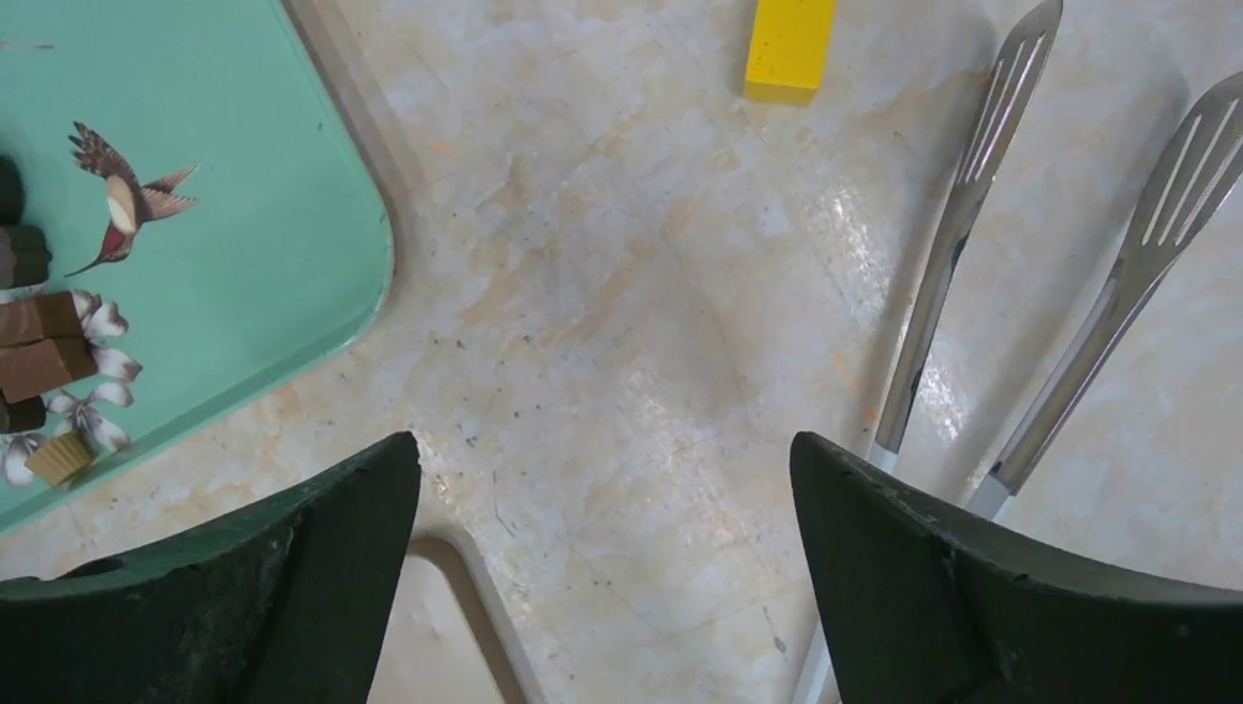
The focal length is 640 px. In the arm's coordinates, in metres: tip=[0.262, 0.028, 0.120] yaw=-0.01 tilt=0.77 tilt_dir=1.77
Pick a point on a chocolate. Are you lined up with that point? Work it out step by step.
Chocolate: pixel (44, 365)
Where the gripper would land if lowered vertically: (661, 377)
Gap right in the image ≈ -0.269 m
Gap up in the image ≈ 0.000 m
Image right, in the arm's axes = (cos(yaw), sin(yaw)) = (cos(-0.01), sin(-0.01)) = (1.000, -0.010)
Image up, in the arm's axes = (-sin(yaw), cos(yaw)) = (0.010, 1.000)
Move = gap right × image right + gap up × image up = -0.269 × (1.000, -0.010) + 0.000 × (0.010, 1.000) = (-0.269, 0.003) m
Target = tip + move = (0.262, 0.028) + (-0.269, 0.003) = (-0.007, 0.031) m
Length of the move = √((-0.269)² + 0.003²) = 0.269 m
Lined up (within 0.02 m)? 0.269 ≥ 0.02, so no
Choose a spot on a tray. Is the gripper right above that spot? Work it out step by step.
Tray: pixel (226, 297)
Where the gripper would land if lowered vertically: (661, 377)
Gap right in the image ≈ -0.189 m
Gap up in the image ≈ 0.031 m
Image right, in the arm's axes = (cos(yaw), sin(yaw)) = (cos(-0.01), sin(-0.01)) = (1.000, -0.010)
Image up, in the arm's axes = (-sin(yaw), cos(yaw)) = (0.010, 1.000)
Move = gap right × image right + gap up × image up = -0.189 × (1.000, -0.010) + 0.031 × (0.010, 1.000) = (-0.189, 0.033) m
Target = tip + move = (0.262, 0.028) + (-0.189, 0.033) = (0.073, 0.061) m
Length of the move = √((-0.189)² + 0.033²) = 0.192 m
Lined up (within 0.02 m)? 0.192 ≥ 0.02, so no
